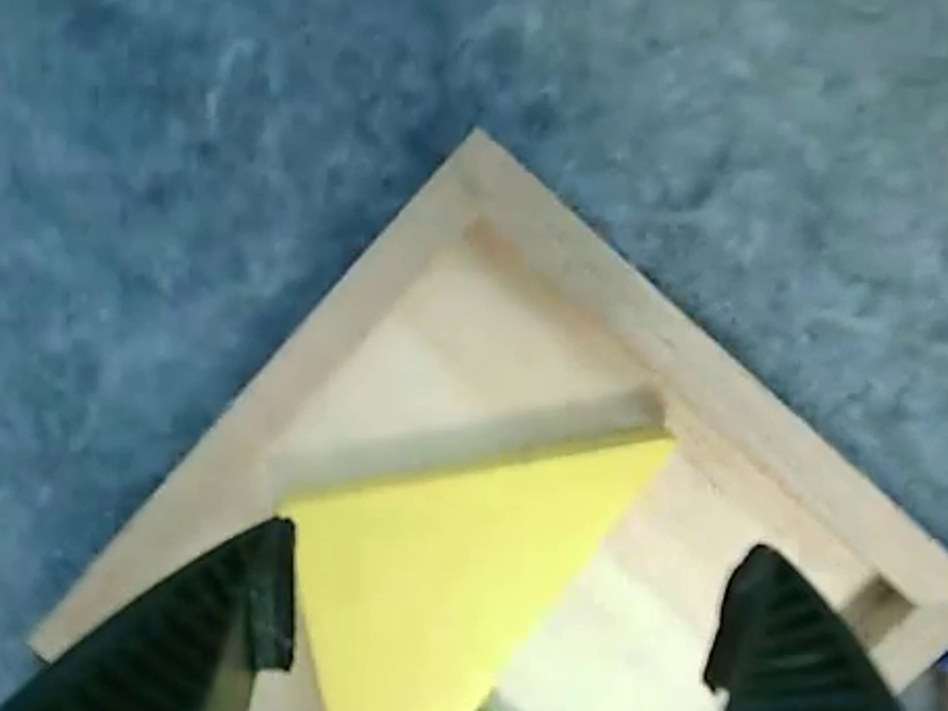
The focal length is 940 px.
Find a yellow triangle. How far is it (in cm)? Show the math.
Pixel: (431, 570)
Edge pixels: (314, 494), (517, 647)
Size in pixels = sqrt((517 - 314)^2 + (647 - 494)^2) = 254 px
Real size: about 4.4 cm
Distance from the camera = focal length * real size / size in pixels = 940 * 4.4 / 254 = 16.3 cm
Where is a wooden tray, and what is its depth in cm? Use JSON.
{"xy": [487, 331], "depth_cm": 16.3}
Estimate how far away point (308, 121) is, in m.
0.16
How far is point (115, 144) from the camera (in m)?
0.16
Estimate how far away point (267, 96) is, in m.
0.16
